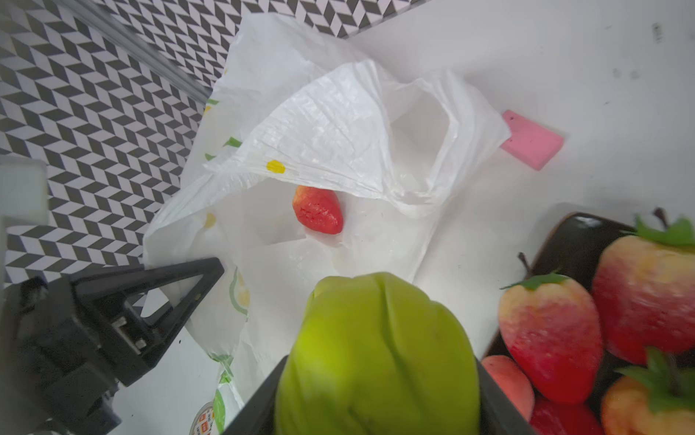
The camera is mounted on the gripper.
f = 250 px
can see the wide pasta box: nope
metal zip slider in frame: nope
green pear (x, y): [376, 353]
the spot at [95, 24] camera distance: 53.5 cm
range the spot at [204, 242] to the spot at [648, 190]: 35.1 cm
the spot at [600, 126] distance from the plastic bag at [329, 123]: 23.6 cm
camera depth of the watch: not visible
